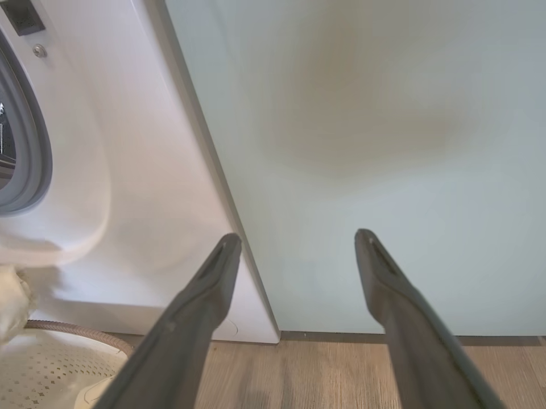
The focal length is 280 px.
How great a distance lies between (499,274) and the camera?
0.254 metres

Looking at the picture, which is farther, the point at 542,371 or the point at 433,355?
the point at 542,371

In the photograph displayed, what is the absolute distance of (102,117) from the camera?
20.5cm

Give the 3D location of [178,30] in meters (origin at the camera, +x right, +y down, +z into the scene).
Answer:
(-0.054, -0.099, 0.160)

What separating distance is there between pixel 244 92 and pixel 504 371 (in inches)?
20.42

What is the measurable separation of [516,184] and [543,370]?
38.2cm

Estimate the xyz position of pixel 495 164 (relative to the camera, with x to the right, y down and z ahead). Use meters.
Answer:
(0.156, -0.028, 0.181)

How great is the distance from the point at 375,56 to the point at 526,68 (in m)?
0.087

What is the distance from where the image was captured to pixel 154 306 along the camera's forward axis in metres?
0.400

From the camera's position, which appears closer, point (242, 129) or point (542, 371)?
point (242, 129)

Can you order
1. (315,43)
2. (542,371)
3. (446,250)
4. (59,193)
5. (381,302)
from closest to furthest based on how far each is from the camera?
1. (381,302)
2. (315,43)
3. (446,250)
4. (59,193)
5. (542,371)

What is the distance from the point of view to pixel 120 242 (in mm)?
306

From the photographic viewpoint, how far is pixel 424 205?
214mm

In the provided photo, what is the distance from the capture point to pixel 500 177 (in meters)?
0.187

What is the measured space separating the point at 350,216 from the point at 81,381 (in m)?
0.494

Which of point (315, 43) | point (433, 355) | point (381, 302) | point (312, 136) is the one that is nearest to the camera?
point (433, 355)

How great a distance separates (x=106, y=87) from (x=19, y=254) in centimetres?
33.5

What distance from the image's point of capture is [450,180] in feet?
0.640

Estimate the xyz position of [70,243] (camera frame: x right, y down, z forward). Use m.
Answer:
(-0.244, 0.048, 0.352)

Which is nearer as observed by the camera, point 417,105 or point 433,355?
point 433,355

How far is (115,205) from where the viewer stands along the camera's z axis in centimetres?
26.6

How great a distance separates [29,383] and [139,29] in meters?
0.553

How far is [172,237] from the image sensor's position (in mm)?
286
